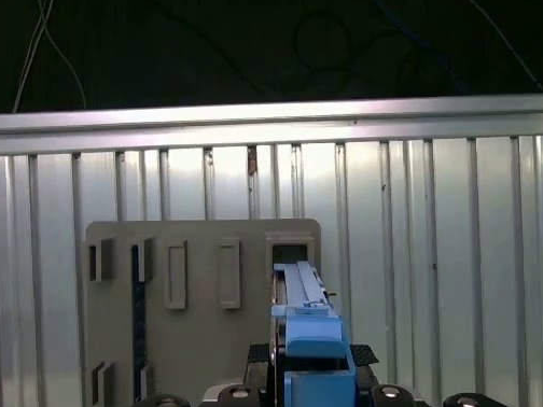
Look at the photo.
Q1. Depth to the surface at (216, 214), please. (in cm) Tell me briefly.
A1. Close to 38.5 centimeters.

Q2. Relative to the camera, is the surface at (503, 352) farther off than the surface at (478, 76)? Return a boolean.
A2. false

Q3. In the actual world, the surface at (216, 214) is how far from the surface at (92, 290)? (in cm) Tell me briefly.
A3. 12.8 centimeters or so.

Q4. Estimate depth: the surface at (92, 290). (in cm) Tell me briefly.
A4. The depth is 38.0 centimeters.

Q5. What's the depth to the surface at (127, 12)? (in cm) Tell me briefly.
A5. Its depth is about 121.4 centimeters.

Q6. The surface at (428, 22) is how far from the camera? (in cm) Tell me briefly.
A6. That's 119.0 centimeters.

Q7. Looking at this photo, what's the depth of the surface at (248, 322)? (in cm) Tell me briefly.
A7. It's roughly 37.5 centimeters from the lens.

